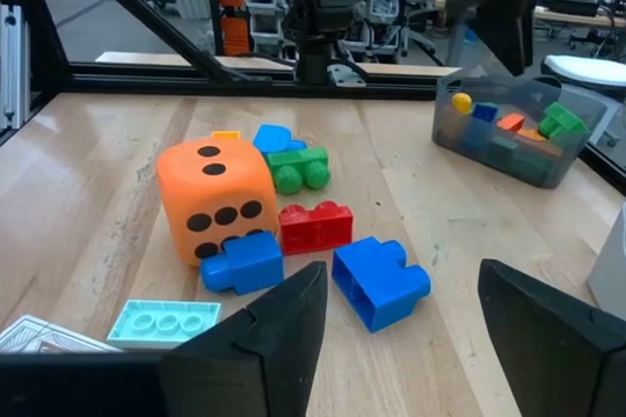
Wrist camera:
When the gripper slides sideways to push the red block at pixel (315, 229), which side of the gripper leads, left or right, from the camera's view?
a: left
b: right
a
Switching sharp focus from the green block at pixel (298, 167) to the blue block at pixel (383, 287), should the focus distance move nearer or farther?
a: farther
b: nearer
b
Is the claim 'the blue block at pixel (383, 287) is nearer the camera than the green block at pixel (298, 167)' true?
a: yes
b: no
a
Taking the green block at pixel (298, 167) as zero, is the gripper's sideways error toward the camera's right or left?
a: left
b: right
b
